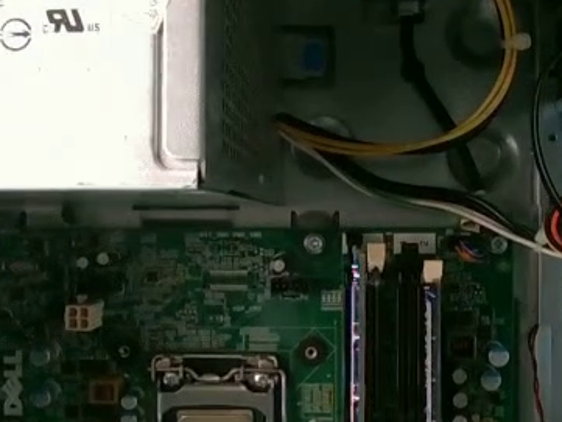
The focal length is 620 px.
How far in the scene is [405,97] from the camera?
25.2 cm

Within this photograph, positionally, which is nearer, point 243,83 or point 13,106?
point 13,106

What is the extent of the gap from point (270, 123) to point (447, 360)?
0.112 m

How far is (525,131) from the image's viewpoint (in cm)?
24.6

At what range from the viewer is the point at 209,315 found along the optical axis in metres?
0.248

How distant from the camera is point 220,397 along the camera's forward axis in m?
0.242

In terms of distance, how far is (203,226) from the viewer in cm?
25.0

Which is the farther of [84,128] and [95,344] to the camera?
[95,344]

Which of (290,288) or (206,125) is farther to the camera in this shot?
(290,288)

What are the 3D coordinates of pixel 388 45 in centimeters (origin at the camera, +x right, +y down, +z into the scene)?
(4.5, -6.8, 25.3)

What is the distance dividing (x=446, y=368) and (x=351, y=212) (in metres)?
0.072

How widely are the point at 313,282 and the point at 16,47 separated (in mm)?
158

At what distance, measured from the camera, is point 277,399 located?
0.242 m

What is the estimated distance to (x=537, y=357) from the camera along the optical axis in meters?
0.245

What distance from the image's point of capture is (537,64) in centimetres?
24.2

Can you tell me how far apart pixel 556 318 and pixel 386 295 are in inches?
2.84

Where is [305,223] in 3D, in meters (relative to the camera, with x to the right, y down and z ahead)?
(0.010, 0.005, 0.251)
